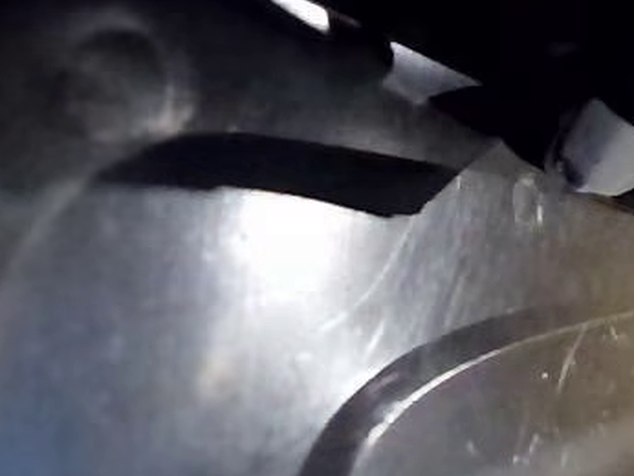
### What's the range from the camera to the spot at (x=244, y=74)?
9.3 cm.

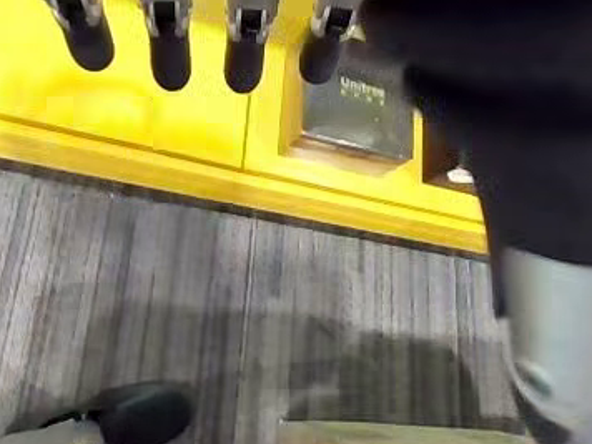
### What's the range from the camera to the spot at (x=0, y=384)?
48.1 cm.

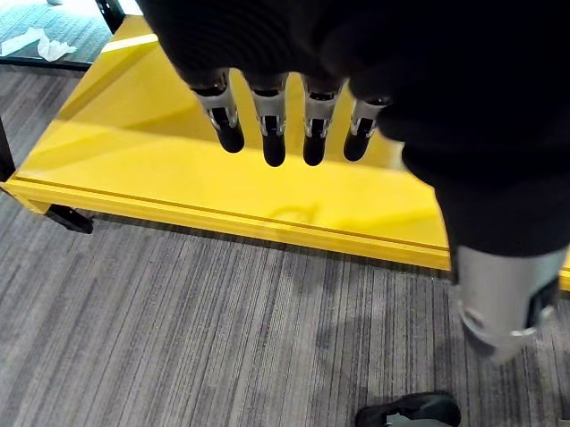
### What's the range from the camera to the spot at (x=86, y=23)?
92.4 cm.

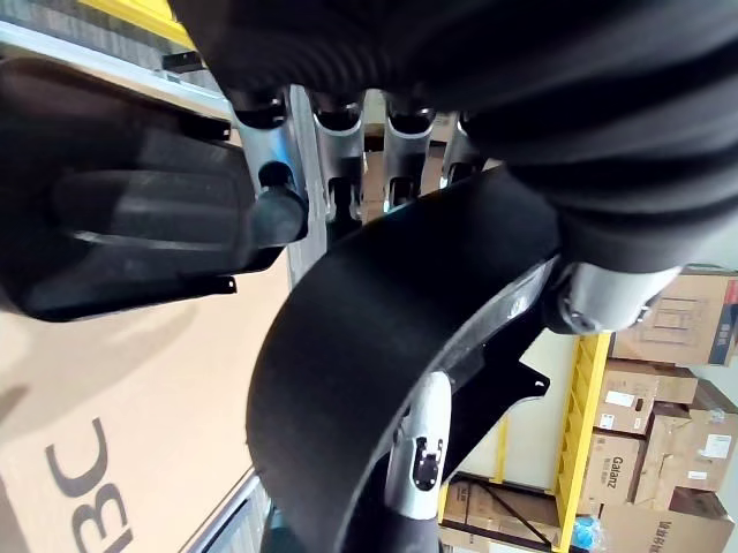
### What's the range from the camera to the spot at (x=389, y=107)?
14.4 cm.

